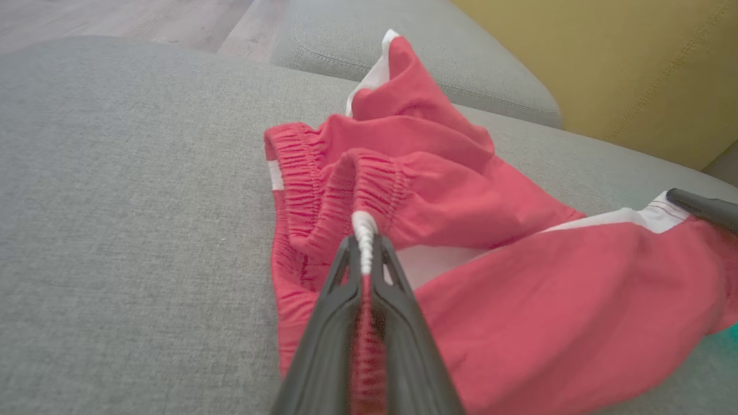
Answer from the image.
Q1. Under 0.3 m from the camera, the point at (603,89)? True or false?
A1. False

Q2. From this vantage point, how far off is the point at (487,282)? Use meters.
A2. 0.127 m

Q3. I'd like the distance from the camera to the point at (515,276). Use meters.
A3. 0.130 m

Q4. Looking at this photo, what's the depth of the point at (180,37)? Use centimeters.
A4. 115.4 cm

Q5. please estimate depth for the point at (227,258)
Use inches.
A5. 5.6 in

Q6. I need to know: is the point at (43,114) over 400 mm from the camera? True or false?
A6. False

